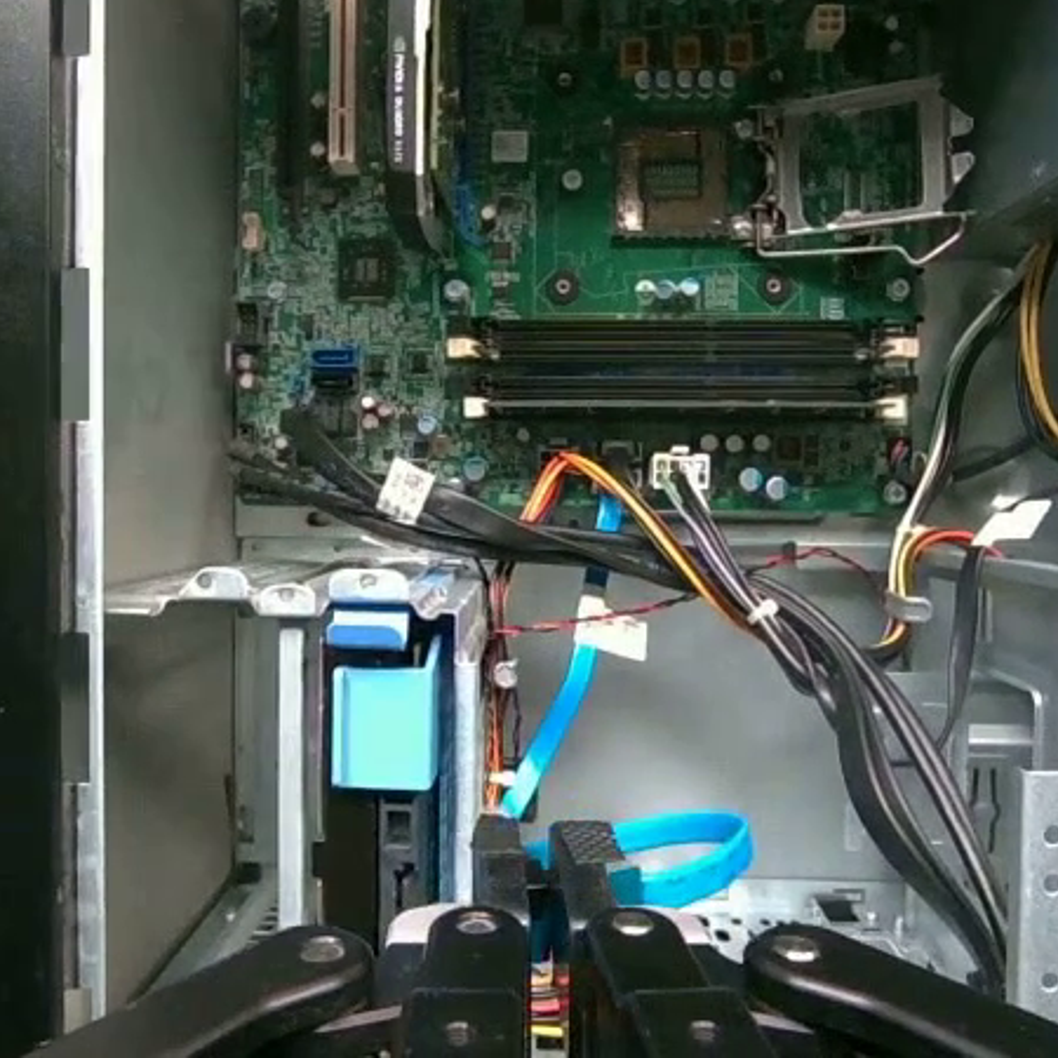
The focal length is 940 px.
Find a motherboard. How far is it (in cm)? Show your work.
Location: (591, 189)
Opposite edges: (240, 222), (962, 222)
Size in the image = 962 − 240 = 722 px
Actual size ≈ 24.7 cm
Distance from the camera = focal length × actual size ÷ size in the image = 940 × 24.7 ÷ 722 = 32.2 cm
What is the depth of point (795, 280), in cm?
32.9
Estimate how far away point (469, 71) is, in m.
0.337
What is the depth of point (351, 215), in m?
0.341
